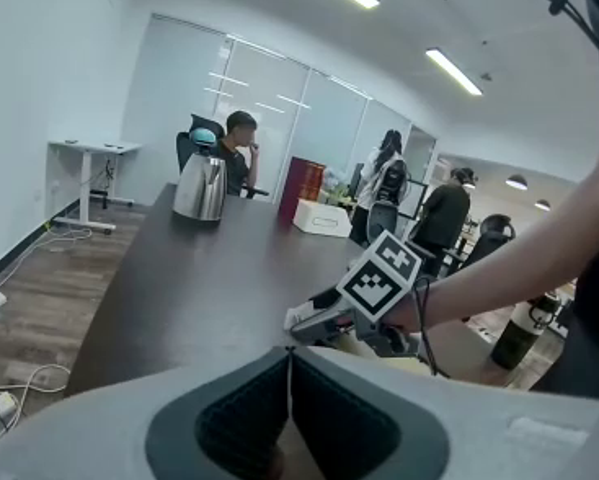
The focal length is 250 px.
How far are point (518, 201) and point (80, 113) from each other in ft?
20.573

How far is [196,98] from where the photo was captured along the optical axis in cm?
260.5

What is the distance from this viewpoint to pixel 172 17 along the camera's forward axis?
2066 mm

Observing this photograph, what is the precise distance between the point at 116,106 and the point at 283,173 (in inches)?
91.11

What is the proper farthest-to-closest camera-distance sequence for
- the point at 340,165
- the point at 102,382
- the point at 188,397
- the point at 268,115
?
1. the point at 340,165
2. the point at 268,115
3. the point at 102,382
4. the point at 188,397

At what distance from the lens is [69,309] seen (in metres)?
1.020

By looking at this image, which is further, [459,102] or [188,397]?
[459,102]

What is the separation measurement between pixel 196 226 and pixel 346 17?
396.4 cm

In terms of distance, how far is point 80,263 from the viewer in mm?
1383

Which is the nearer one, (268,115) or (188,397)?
(188,397)

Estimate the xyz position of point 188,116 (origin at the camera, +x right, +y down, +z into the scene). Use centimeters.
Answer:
(-135.5, -150.2, 265.4)

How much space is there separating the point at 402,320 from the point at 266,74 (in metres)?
3.420

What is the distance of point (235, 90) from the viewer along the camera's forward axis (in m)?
2.753

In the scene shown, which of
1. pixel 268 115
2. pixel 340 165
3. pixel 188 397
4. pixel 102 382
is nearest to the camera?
pixel 188 397

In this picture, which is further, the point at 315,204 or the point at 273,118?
the point at 273,118

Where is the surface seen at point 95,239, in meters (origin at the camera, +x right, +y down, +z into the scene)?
(-1.714, 0.011, 1.724)

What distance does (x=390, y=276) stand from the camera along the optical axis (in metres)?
0.271

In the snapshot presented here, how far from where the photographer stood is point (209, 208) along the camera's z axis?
2.278 feet

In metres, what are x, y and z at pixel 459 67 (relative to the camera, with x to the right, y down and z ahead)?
(2.063, -2.172, 2.430)

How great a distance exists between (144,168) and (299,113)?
85.84 inches

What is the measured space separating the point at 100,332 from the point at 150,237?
330 millimetres

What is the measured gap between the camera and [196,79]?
251.4 centimetres

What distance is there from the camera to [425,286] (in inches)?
11.79
